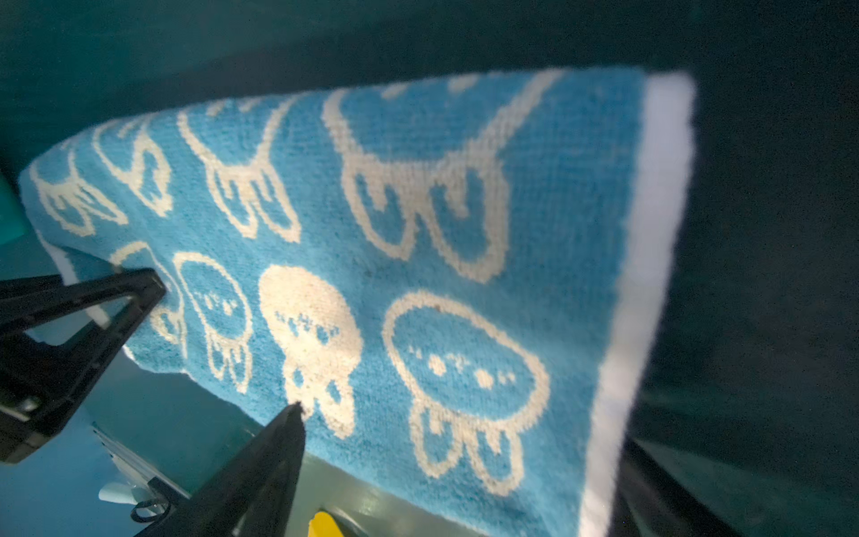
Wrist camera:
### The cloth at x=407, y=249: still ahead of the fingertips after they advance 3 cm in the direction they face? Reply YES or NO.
NO

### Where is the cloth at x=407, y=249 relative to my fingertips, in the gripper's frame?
left 0.5 cm, up 5.1 cm, forward 1.3 cm

